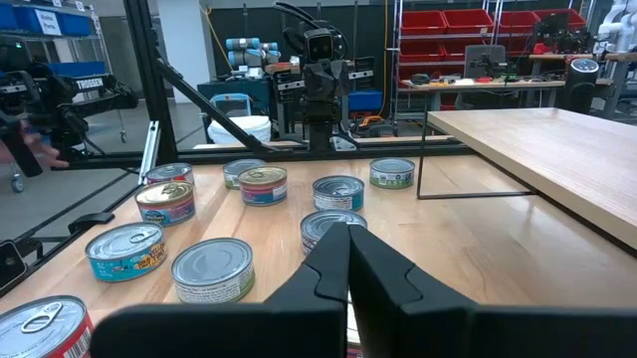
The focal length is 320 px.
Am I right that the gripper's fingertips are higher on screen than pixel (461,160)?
no
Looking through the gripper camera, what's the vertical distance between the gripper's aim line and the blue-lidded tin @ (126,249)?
15.2 cm down
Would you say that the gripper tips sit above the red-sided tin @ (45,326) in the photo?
yes
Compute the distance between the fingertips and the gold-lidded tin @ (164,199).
44.2 cm
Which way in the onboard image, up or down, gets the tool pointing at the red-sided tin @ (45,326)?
down
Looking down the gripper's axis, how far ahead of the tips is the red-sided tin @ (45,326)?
11.5 cm
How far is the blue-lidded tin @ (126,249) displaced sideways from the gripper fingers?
24.1 cm left
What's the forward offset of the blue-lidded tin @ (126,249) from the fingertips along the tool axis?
23.0 cm
